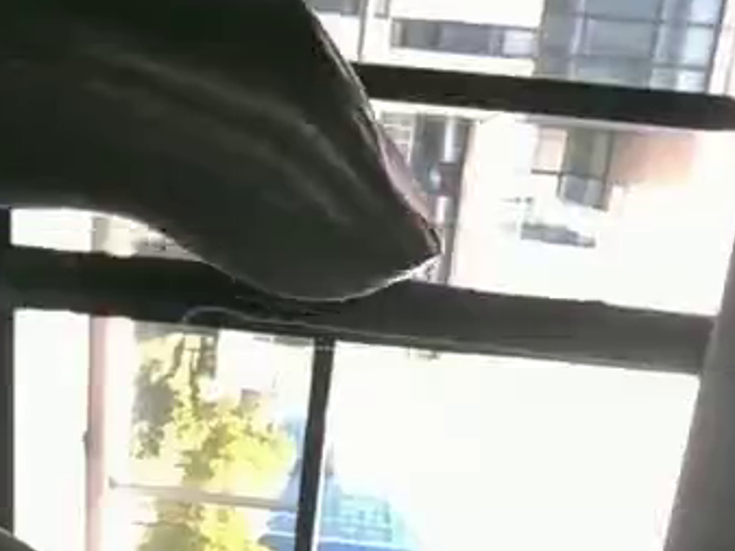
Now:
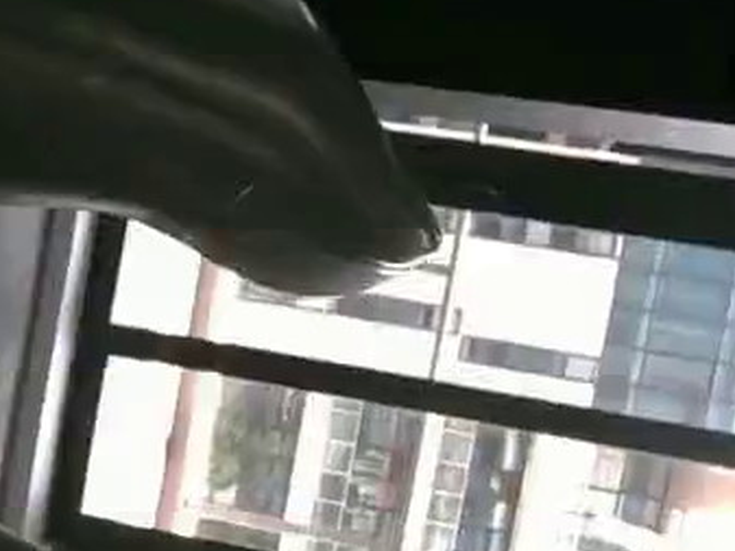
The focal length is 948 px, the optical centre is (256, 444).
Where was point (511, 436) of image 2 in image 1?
[449, 127]
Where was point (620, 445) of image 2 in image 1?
[561, 125]
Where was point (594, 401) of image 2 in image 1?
[534, 75]
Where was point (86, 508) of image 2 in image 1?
[16, 238]
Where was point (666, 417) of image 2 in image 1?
[608, 84]
